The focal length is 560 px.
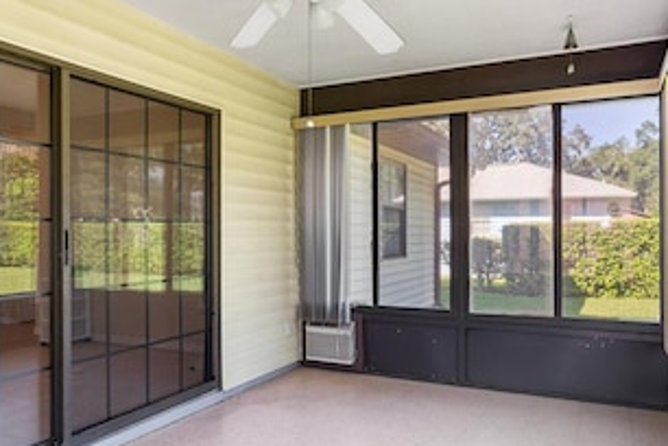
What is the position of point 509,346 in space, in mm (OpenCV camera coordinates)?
(1433, 1005, 4400)

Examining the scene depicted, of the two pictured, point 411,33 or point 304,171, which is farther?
point 304,171

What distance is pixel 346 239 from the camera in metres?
4.94

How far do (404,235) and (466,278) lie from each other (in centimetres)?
72

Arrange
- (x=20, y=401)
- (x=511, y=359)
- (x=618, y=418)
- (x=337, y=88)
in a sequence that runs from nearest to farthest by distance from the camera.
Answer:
1. (x=20, y=401)
2. (x=618, y=418)
3. (x=511, y=359)
4. (x=337, y=88)

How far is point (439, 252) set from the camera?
477 cm

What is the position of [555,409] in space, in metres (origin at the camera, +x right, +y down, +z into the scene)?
(1.62, 1.36, 3.92)

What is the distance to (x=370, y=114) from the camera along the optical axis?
4882mm

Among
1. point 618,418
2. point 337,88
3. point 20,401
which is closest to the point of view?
point 20,401

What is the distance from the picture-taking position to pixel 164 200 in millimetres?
4010

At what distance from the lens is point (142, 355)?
150 inches

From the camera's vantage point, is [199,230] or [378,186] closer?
[199,230]

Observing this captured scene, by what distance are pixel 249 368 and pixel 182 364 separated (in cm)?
69

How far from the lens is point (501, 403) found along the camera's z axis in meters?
4.11

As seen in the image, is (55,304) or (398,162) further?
(398,162)

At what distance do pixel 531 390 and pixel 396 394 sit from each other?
42.2 inches

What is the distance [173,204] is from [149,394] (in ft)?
4.35

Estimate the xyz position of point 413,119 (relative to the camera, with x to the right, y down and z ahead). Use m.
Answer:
(0.71, -0.89, 4.86)

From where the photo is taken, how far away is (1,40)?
2890 millimetres

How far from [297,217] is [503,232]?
189 cm

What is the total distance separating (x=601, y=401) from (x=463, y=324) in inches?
46.1

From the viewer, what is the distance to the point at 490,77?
452 cm

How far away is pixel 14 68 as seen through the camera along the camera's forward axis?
3055mm
